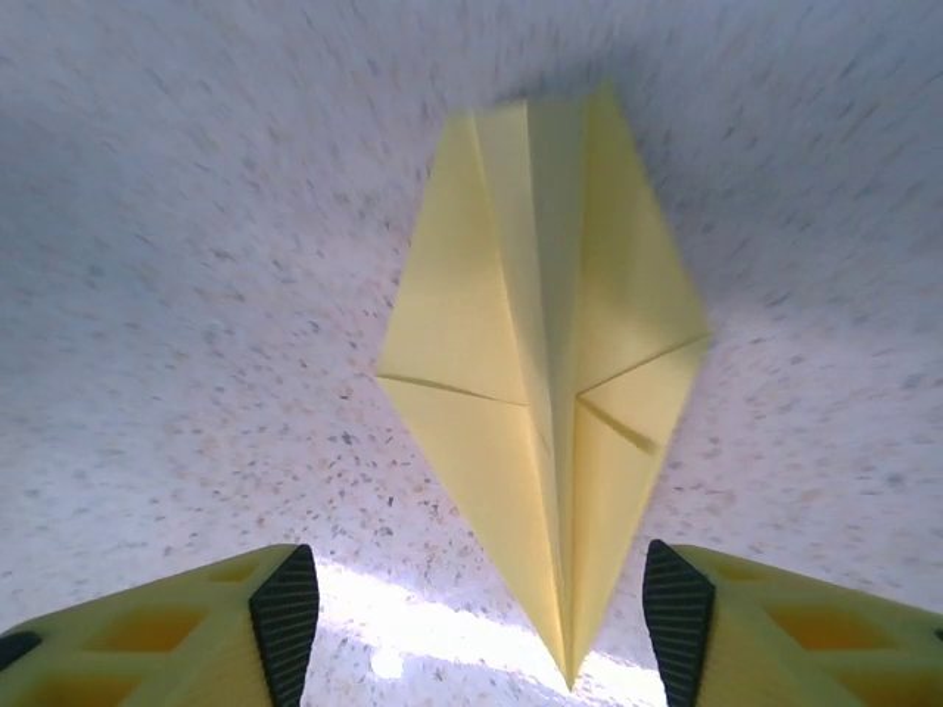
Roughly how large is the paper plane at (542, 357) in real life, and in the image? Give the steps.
True size: about 16.8 cm
Edge pixels: (489, 553), (614, 94)
Size in the image = sqrt((614 - 489)^2 + (553 - 94)^2) = 476 px
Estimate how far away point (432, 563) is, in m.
0.22
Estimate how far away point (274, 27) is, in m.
0.23
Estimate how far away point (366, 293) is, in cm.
22.3
